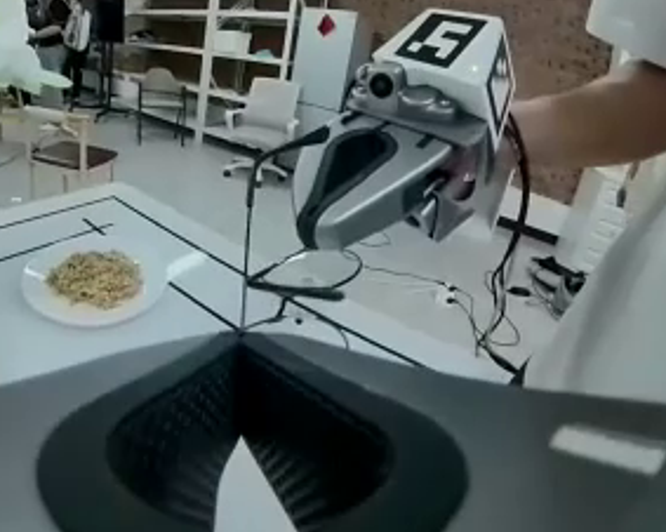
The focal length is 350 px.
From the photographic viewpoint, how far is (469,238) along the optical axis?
2904 millimetres

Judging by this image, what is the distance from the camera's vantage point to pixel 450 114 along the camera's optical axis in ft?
0.697

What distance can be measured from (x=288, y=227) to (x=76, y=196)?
1.975 meters

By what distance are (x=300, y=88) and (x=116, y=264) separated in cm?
300.7

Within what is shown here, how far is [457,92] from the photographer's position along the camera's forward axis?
208 millimetres

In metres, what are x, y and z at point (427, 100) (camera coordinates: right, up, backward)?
(0.065, 0.102, -0.214)

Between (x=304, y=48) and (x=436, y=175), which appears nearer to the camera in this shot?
(x=436, y=175)

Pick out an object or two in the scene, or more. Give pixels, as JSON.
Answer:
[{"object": "round lens", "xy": [309, 271]}]

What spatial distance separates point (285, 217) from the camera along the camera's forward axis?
252.8cm

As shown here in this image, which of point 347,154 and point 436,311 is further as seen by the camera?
point 436,311

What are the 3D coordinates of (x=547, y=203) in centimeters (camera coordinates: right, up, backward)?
(191.2, 45.0, -306.6)

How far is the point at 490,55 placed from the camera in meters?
0.194

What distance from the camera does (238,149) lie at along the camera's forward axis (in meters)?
3.611

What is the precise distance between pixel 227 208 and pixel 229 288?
2.168 meters

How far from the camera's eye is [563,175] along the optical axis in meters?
2.953

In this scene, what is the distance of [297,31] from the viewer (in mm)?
2860

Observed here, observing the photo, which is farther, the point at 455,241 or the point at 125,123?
the point at 125,123

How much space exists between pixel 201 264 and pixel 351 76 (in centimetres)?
298.1
